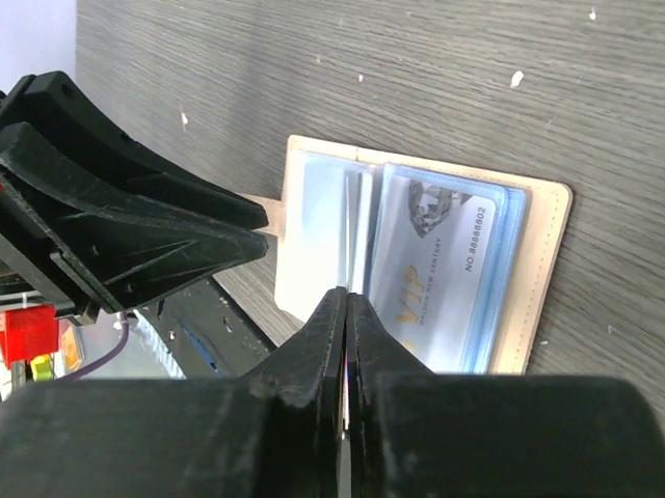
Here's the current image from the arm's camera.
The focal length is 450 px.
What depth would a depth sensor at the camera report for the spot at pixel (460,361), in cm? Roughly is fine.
18 centimetres
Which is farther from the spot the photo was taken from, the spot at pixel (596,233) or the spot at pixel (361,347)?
The spot at pixel (596,233)
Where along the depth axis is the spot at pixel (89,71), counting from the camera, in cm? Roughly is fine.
53 centimetres
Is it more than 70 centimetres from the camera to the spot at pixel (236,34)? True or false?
False
